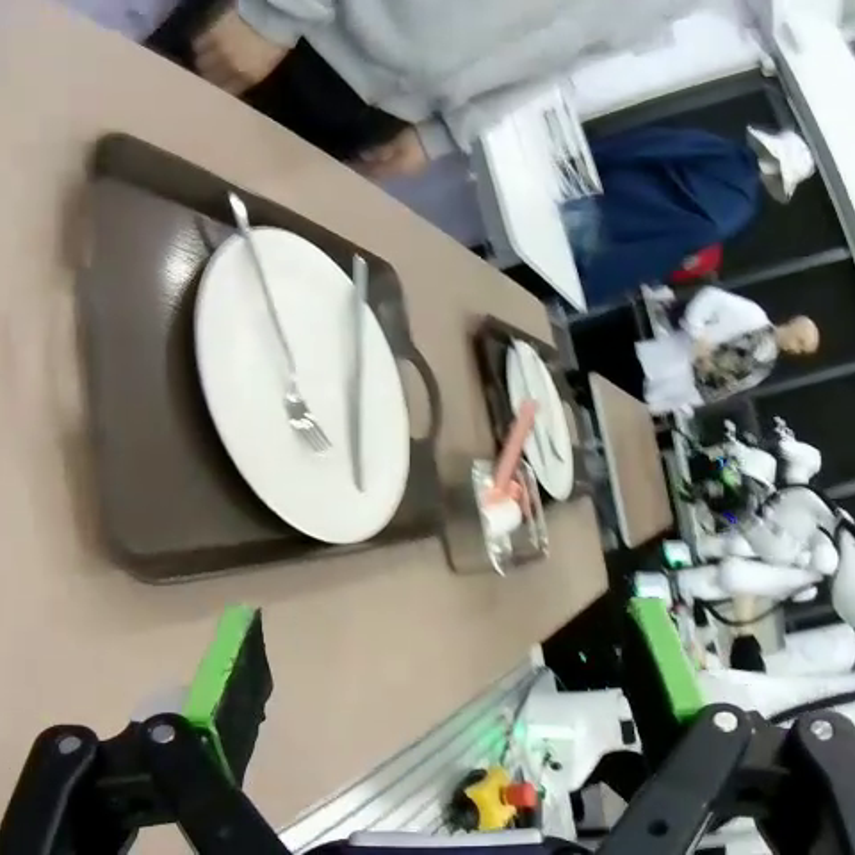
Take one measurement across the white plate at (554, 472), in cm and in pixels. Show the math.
Physical size ~ 26.1 cm
Edge pixels: (520, 343), (562, 499)
Size in the image = sqrt((562 - 520)**2 + (499 - 343)**2) = 162 px
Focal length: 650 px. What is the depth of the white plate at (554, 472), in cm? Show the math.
Depth = focal length * physical size / size in the image = 650 * 26.1 / 162 = 104.7 cm
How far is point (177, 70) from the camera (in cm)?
45.2
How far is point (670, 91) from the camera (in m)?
4.621
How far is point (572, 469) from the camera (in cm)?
120.3
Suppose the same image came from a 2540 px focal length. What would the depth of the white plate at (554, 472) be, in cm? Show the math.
Depth = focal length * physical size / size in the image = 2540 * 26.1 / 162 = 409.2 cm
